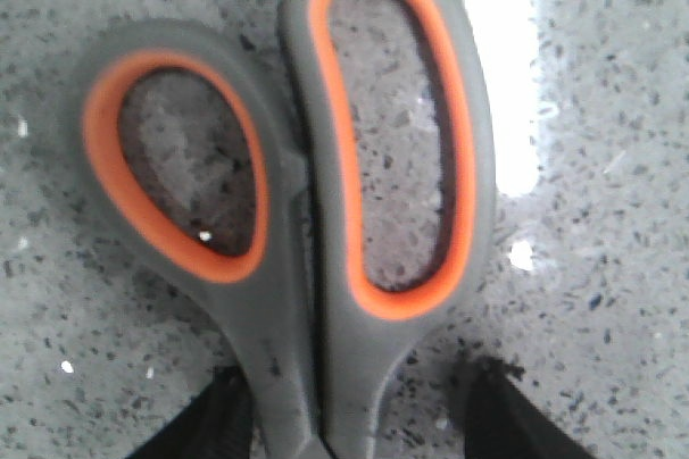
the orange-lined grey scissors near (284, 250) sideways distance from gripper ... Left by 1.5 centimeters
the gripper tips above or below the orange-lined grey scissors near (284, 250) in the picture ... Below
